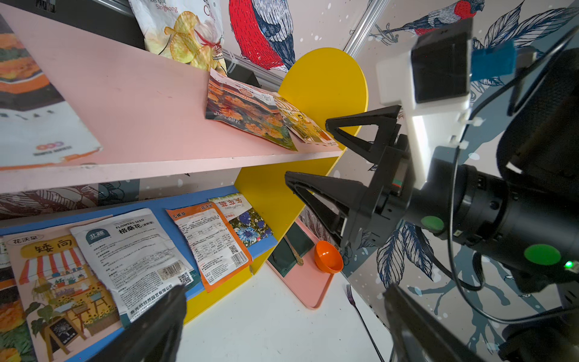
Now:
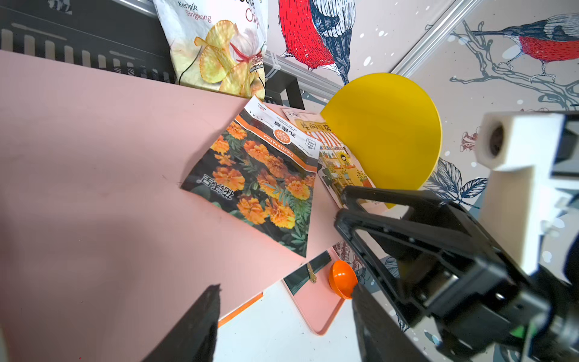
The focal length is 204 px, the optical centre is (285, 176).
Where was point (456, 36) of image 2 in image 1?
[373, 36]
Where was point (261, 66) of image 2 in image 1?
[221, 57]
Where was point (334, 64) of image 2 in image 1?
[284, 65]
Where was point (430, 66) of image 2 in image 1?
[360, 61]
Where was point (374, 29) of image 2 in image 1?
[310, 34]
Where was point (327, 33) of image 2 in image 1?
[272, 38]
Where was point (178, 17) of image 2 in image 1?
[149, 11]
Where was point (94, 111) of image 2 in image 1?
[98, 51]
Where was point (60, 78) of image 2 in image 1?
[68, 31]
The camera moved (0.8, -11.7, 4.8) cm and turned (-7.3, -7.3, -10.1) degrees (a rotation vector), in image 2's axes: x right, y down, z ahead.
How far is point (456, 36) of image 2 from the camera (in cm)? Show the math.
In image 1: (373, 36)
Lens distortion: small, but non-square pixels can throw off triangulation
Depth ≈ 55.1 cm
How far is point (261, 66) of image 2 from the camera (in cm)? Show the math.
In image 1: (221, 57)
Lens distortion: small, but non-square pixels can throw off triangulation
Depth ≈ 33.0 cm
